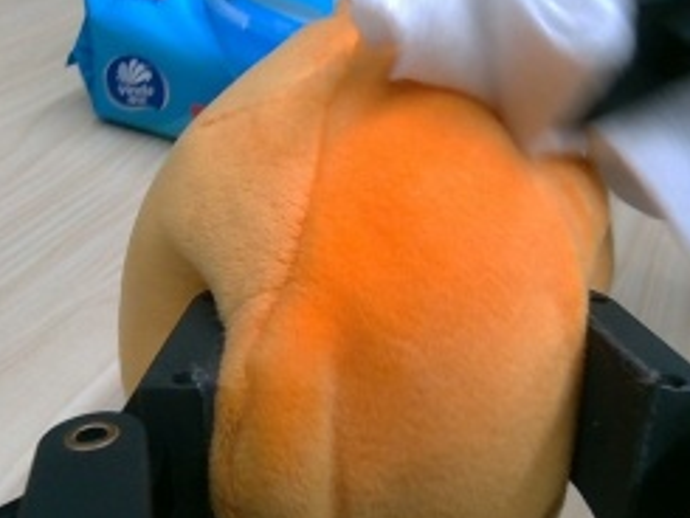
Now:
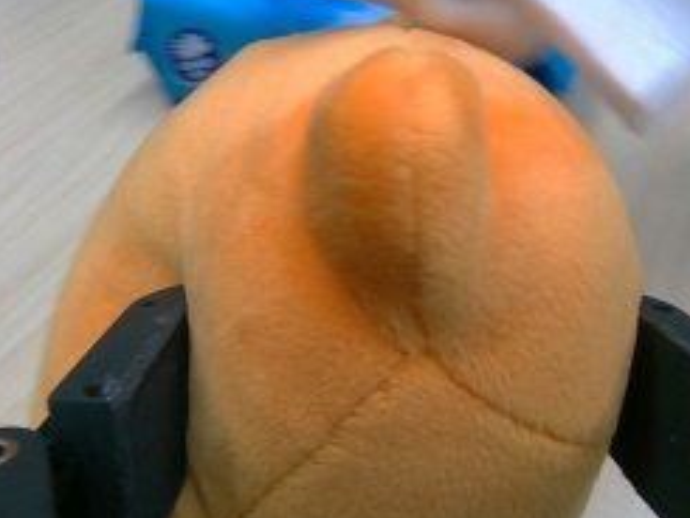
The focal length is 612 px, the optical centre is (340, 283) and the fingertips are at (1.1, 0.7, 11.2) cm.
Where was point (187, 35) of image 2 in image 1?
[131, 61]
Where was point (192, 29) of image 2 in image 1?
[138, 57]
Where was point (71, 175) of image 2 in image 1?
out of view
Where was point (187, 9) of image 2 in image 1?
[135, 37]
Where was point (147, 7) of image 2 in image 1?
[90, 25]
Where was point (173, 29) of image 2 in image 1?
[117, 53]
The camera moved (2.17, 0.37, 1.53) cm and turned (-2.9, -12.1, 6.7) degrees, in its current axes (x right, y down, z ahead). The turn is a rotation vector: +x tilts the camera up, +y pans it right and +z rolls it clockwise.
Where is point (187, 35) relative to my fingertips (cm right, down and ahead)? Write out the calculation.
Same point in image 1: (131, 61)
Lens distortion: small
Without the rotation = (131, 61) rotated by (2.9, 12.1, -6.7) degrees = (240, 56)
Shift in x = 240 - 187 = 53 px
Pixels from centre = 240 - 340 = -100 px
Depth = (focal length * move right - pixels from centre * move ahead) / shift = (612 * 2.17 - (-100) * 1.53) / 53 = (1328.04 - (-153)) / 53 = 1481.04 / 53 = 27.9 cm
Right of the camera = (x - centre x) * depth / focal length = (187 - 340) * 27.9 / 612 = -7.0 cm
Down from the camera = (y - centre y) * depth / focal length = (35 - 283) * 27.9 / 612 = -11.3 cm
Offset = (right, down, depth) - fingertips = (-7.0, -11.3, 27.9) - (1.1, 0.7, 11.2) = (-8.1, -12.0, 16.7) cm
Between the fingers? no
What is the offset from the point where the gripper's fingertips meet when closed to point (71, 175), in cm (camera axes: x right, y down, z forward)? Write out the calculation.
Same point in image 1: out of view, so can't triangulate
Estimated depth: about 29.5 cm
Right of the camera = (x - centre x) * depth / focal length = (71 - 340) * 29.5 / 612 = -13.0 cm
Down from the camera = (y - centre y) * depth / focal length = (175 - 283) * 29.5 / 612 = -5.2 cm
Offset = (right, down, depth) - fingertips = (-13.0, -5.2, 29.5) - (1.1, 0.7, 11.2) = (-14.1, -5.9, 18.3) cm
Between the fingers? no
